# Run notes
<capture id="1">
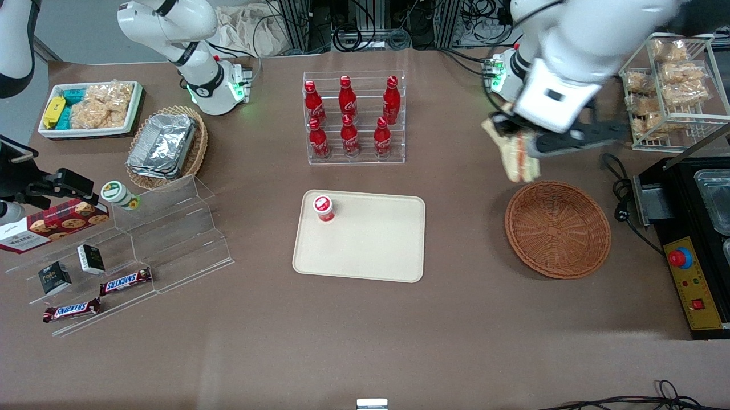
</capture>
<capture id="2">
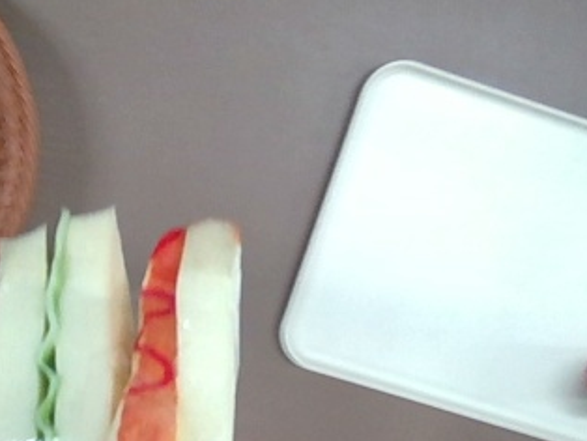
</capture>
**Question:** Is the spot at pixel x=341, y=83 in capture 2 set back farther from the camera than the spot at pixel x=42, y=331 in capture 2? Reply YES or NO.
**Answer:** YES.

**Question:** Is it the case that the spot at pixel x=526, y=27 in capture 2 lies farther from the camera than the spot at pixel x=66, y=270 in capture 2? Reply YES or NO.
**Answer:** YES.

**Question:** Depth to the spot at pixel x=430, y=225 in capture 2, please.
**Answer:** 625 mm.

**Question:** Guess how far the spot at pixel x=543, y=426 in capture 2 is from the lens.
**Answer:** 657 mm.

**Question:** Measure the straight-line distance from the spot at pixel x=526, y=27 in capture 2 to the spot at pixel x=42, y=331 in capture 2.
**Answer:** 570 mm.

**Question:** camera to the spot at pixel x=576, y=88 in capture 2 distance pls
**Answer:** 626 mm.

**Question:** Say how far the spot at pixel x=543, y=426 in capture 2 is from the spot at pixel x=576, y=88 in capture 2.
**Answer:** 290 mm.

